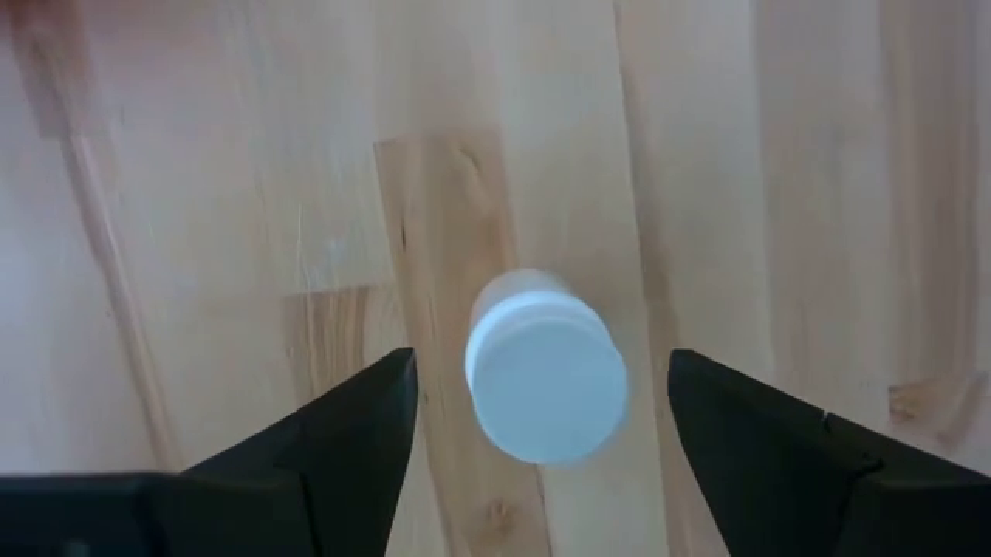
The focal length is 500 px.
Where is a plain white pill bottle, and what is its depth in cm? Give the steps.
Position in the image: (545, 369)
Opposite edges: (472, 401), (607, 334)
Size in the image = sqrt((607 - 472)^2 + (401 - 334)^2) = 151 px
True size ≈ 3.4 cm
Distance from the camera = focal length * true size / size in the image = 500 * 3.4 / 151 = 11.3 cm
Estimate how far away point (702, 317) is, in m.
0.185
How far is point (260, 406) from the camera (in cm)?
18.4
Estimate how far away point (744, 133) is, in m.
0.176
